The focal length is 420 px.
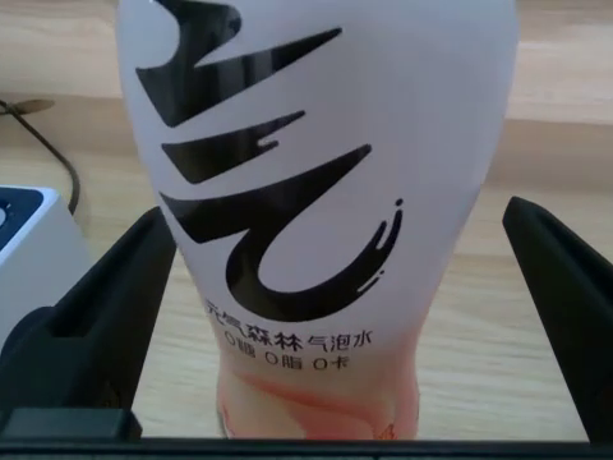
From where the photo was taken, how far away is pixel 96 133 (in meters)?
0.42

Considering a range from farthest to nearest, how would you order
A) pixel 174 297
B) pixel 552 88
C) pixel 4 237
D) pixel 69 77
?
pixel 69 77 > pixel 552 88 > pixel 174 297 > pixel 4 237

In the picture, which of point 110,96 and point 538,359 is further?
point 110,96

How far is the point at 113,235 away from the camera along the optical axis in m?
0.29

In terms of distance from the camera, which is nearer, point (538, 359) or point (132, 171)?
point (538, 359)

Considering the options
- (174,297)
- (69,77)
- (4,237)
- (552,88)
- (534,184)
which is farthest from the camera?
(69,77)

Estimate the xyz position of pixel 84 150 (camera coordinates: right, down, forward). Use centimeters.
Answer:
(-20.7, -7.4, 39.1)

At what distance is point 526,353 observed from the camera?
7.88 inches

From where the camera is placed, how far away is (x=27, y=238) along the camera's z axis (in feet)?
0.57

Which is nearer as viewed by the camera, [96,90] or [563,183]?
[563,183]

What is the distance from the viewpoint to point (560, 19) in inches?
13.42

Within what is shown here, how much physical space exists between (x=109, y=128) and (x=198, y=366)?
31.6 centimetres

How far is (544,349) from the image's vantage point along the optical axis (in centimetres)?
20.1

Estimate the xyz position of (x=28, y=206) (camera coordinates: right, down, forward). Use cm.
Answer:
(-12.4, -1.1, 18.7)

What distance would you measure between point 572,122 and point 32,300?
0.45 meters

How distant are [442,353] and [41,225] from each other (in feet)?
0.63

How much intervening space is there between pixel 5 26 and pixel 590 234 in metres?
0.61

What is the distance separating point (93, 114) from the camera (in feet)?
1.50

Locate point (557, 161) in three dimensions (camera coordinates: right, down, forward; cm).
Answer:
(20.3, -5.5, 33.2)

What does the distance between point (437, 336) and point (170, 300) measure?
0.479 ft

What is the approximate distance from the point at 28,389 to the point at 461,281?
217 mm

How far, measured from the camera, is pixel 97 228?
298 millimetres

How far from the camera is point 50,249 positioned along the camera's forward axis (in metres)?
0.19
